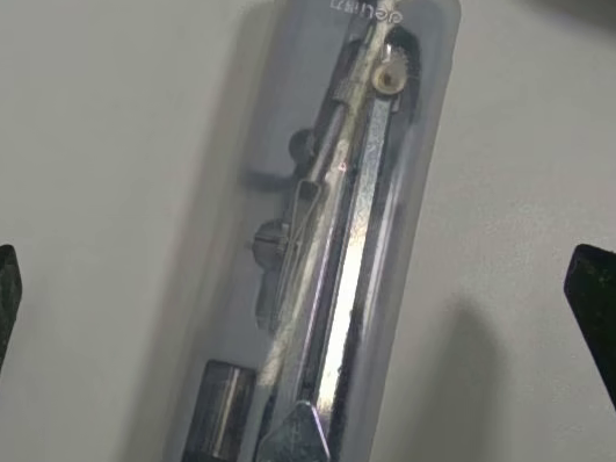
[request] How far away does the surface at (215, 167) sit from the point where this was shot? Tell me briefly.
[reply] About 16.2 cm.
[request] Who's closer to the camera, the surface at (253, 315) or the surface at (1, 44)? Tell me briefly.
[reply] It's the surface at (253, 315).
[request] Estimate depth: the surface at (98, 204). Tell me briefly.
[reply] Looks like 15.7 cm.
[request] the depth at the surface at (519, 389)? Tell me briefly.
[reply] I'd estimate 15.5 cm.
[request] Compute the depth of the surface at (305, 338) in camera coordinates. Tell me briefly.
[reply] It's about 14.2 cm away.
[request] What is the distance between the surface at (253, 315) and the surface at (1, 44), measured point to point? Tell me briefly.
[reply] The distance is about 8.6 cm.
